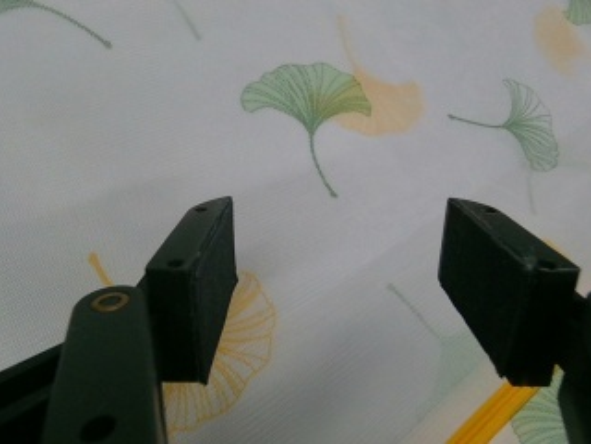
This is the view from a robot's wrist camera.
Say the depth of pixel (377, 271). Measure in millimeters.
about 158 mm
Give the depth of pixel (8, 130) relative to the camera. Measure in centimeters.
about 13.7 cm
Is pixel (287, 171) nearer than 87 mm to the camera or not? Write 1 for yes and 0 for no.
0
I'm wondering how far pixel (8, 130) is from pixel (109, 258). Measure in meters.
about 0.057 m
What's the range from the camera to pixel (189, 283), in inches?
about 2.9 in
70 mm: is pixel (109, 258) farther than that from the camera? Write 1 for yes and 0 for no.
1
